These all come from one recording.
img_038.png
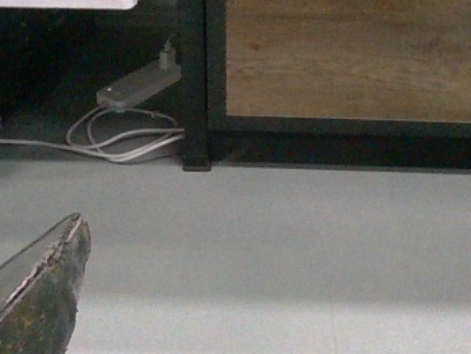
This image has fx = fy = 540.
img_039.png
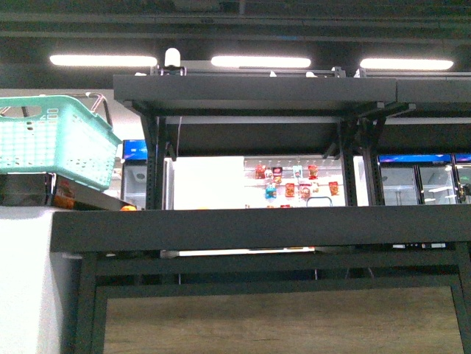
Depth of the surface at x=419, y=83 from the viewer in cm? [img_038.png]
About 87.0 centimetres
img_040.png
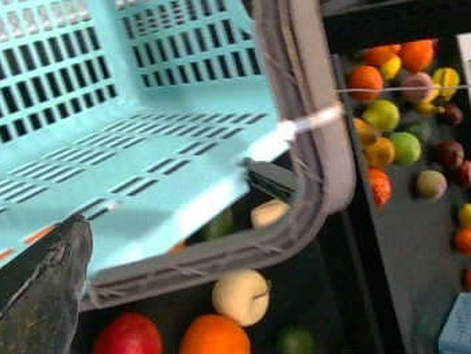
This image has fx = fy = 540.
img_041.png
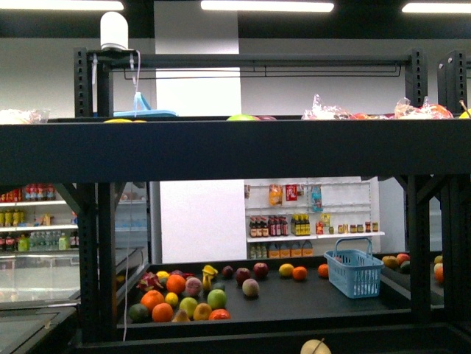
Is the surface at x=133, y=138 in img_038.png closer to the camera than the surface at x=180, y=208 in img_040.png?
No
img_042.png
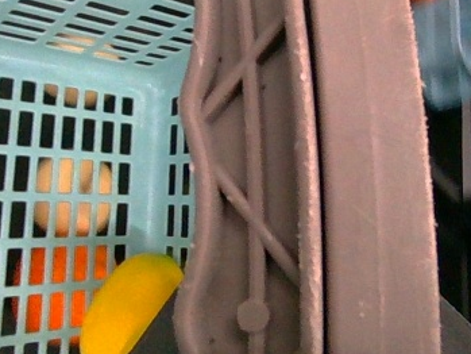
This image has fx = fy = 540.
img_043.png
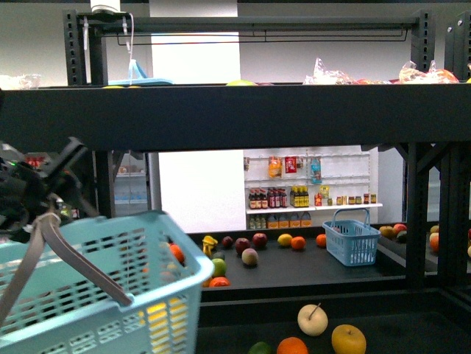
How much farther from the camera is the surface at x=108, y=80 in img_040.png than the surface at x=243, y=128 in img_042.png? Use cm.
42.1 centimetres
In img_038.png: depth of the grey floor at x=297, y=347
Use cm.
About 74.1 centimetres
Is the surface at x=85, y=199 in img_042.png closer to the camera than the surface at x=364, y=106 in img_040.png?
Yes
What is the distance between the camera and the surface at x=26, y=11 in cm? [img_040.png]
About 43.8 centimetres
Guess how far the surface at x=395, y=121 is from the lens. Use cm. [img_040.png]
About 118.2 centimetres
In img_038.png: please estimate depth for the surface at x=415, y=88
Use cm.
About 87.7 centimetres
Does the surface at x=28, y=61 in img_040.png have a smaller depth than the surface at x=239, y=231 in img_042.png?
No
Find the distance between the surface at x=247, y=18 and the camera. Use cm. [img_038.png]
About 82.2 centimetres
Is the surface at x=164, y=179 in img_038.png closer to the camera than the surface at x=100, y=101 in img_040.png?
No
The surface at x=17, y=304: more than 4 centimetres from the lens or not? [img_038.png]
Yes
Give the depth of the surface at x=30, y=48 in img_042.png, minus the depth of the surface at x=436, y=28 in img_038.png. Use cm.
-49.6 centimetres
